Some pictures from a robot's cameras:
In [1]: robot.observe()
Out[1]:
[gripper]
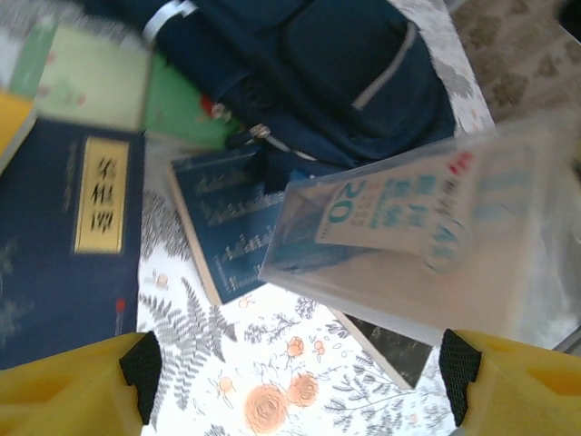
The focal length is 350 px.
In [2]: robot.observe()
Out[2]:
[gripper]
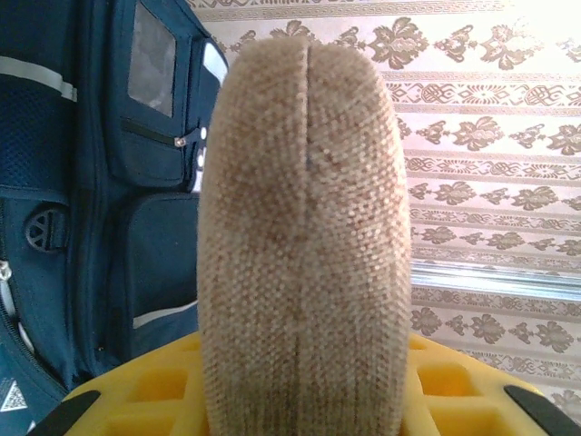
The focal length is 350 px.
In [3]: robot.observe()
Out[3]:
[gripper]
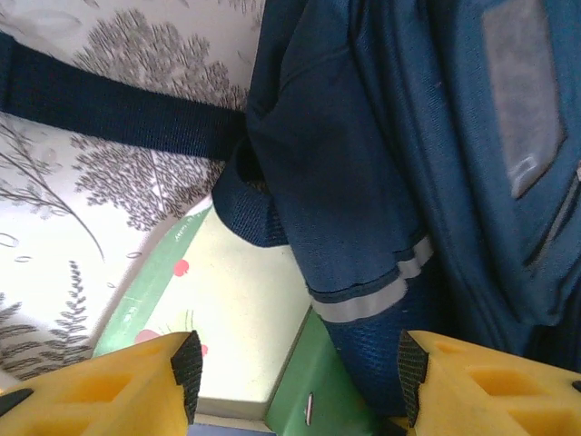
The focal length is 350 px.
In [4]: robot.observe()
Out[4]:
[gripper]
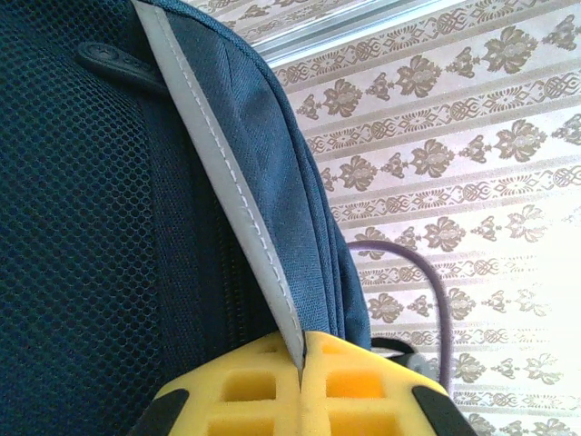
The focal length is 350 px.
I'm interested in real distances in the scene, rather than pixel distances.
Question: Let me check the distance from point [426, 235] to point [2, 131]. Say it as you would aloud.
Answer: Sixty-six centimetres

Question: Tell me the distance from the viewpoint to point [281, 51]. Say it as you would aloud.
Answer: Sixty-four centimetres

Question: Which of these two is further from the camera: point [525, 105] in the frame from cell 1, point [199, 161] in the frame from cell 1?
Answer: Point [525, 105] in the frame from cell 1

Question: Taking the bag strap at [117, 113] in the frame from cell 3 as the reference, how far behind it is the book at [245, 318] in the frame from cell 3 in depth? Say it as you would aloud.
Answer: Four centimetres

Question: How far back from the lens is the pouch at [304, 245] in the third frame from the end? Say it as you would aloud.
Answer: Five centimetres

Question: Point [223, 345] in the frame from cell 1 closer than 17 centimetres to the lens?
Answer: Nope

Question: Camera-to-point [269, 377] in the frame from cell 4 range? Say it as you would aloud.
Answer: Seven centimetres

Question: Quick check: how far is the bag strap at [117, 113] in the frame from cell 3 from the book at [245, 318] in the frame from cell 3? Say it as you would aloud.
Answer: Eleven centimetres

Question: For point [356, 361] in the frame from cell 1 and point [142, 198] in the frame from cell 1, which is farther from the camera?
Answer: Point [356, 361] in the frame from cell 1

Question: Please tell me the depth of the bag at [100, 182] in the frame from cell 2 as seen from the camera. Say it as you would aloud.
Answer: Twenty-six centimetres

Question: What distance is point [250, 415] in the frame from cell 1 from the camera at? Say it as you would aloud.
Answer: Twenty-nine centimetres

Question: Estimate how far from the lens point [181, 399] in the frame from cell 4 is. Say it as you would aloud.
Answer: Six centimetres

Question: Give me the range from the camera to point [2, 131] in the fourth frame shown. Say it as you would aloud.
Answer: Eight centimetres

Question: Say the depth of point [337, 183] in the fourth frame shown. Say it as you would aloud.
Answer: Sixty-nine centimetres

